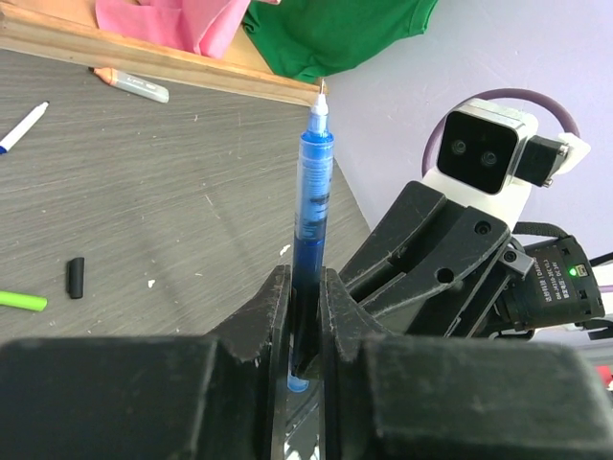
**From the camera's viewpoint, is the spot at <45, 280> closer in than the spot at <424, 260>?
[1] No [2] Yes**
1

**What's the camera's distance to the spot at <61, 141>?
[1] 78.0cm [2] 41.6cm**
2

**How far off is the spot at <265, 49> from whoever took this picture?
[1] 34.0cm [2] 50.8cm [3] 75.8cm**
3

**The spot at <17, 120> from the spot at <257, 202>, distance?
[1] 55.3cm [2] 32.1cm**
2

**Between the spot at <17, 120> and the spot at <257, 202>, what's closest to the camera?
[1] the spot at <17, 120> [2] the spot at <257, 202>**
1

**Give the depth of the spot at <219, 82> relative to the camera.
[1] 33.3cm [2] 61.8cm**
2

